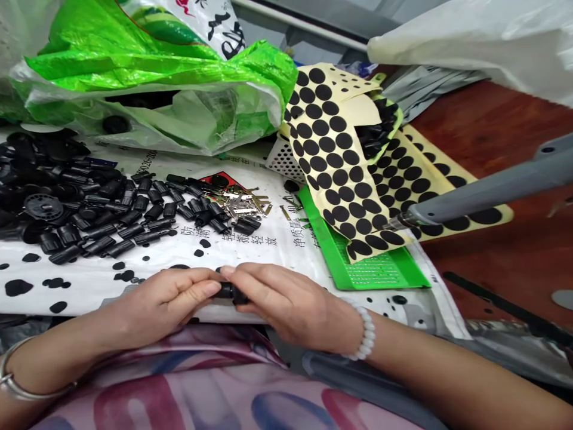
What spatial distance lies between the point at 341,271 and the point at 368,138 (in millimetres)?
336

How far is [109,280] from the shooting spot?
15.7cm

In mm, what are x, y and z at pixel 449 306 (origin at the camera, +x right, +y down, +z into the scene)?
(224, 178, 362)

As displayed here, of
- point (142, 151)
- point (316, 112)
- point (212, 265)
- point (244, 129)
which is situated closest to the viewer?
point (212, 265)

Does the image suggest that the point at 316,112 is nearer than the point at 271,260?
No

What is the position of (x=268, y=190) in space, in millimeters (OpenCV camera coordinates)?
(-40, -67, 390)

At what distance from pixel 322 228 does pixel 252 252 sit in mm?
134

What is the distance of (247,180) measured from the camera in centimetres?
38.2

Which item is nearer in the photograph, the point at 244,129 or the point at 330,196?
the point at 244,129

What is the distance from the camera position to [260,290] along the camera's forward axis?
151mm

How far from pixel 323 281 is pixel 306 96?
42.6cm

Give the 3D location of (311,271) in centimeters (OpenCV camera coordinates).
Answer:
(3.4, 11.5, 31.2)

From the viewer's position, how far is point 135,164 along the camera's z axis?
0.886 ft

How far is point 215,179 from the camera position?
1.073 feet

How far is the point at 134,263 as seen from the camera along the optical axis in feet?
0.60

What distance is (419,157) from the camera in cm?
43.7

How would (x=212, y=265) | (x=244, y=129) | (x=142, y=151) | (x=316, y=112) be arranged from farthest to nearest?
(x=316, y=112), (x=142, y=151), (x=244, y=129), (x=212, y=265)

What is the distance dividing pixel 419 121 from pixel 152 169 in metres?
0.56

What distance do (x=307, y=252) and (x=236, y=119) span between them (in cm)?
29.1

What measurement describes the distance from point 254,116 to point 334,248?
0.913 ft

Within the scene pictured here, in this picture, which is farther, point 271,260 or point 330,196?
point 330,196

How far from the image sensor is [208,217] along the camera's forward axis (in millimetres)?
257

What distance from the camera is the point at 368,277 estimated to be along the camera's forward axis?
1.161 ft
